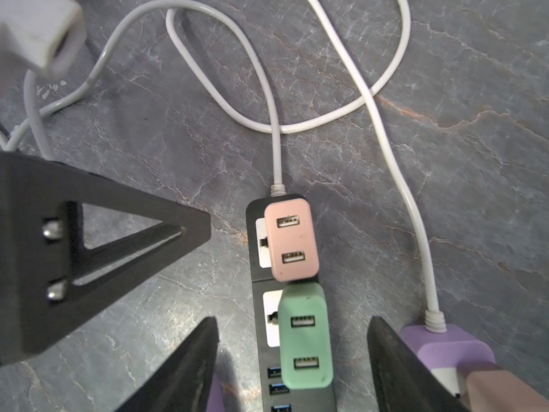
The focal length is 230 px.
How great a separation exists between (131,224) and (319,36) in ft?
0.818

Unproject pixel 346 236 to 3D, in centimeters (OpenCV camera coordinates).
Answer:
(6.2, 2.4, 19.5)

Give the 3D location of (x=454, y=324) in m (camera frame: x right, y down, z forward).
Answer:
(0.138, 0.085, 0.169)

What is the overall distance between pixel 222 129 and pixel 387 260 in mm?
186

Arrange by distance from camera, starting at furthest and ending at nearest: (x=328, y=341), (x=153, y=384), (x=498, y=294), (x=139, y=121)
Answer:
(x=139, y=121) > (x=498, y=294) > (x=328, y=341) > (x=153, y=384)

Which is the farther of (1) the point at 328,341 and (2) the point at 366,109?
(2) the point at 366,109

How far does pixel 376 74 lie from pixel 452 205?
0.428 feet

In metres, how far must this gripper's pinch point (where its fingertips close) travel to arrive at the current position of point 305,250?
0.040

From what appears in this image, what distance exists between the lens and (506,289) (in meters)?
0.171

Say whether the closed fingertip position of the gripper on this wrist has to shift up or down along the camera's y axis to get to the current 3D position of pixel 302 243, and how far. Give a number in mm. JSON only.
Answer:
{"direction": "up", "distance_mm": 28}

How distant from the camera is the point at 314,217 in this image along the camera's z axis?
20.1 cm

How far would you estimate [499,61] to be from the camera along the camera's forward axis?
19.4cm

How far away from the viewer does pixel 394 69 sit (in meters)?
0.202

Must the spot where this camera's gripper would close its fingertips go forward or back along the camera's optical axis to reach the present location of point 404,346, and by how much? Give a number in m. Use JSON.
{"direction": "back", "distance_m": 0.022}

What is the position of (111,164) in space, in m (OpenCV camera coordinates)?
(-0.159, -0.039, 0.239)

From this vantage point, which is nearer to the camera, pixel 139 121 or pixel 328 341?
pixel 328 341

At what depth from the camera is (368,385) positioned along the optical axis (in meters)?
0.178

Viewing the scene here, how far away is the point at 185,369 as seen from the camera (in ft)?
0.242

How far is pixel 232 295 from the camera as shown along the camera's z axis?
0.203m

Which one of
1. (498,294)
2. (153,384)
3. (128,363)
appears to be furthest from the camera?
(128,363)

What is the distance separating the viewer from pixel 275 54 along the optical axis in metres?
0.229

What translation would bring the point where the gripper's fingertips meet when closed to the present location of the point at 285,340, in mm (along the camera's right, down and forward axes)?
(0, 16, 24)

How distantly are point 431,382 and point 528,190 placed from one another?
0.213 meters

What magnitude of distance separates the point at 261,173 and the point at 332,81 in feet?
0.352

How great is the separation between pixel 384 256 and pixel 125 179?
248mm

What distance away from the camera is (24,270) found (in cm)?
8.7

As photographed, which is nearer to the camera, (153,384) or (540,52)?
(153,384)
